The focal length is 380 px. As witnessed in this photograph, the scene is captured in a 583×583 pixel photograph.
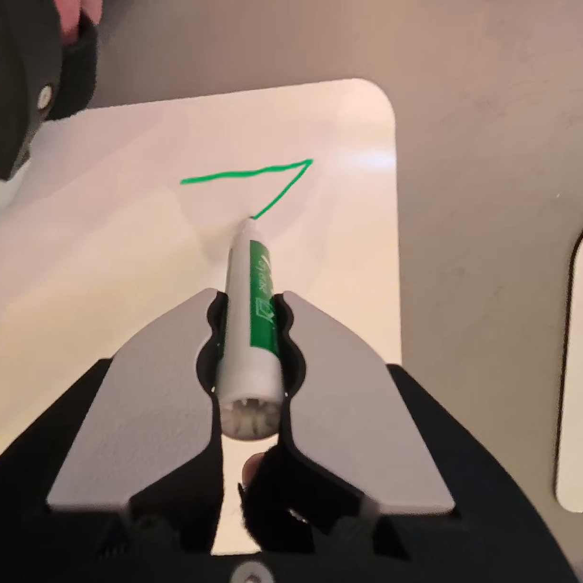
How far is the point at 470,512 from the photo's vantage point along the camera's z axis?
0.064 meters

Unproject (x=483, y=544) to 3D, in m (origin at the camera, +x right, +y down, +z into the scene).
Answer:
(0.029, 0.039, 0.059)

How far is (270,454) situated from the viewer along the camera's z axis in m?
0.135

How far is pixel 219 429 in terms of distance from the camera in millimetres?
74

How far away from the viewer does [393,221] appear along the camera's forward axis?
0.696 feet

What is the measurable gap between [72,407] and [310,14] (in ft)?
0.614

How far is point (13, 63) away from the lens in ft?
0.265

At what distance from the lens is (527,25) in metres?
0.211

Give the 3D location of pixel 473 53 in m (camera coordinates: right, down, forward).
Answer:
(0.085, -0.114, 0.206)

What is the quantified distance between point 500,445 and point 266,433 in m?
0.244

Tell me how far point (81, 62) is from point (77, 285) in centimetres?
9.6

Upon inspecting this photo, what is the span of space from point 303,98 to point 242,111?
0.097 ft

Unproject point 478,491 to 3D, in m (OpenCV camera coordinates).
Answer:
(0.031, 0.035, 0.067)

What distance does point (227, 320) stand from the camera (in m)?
0.111

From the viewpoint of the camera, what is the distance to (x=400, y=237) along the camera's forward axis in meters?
0.216

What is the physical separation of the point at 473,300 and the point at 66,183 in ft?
0.735

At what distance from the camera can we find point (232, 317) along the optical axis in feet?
0.359
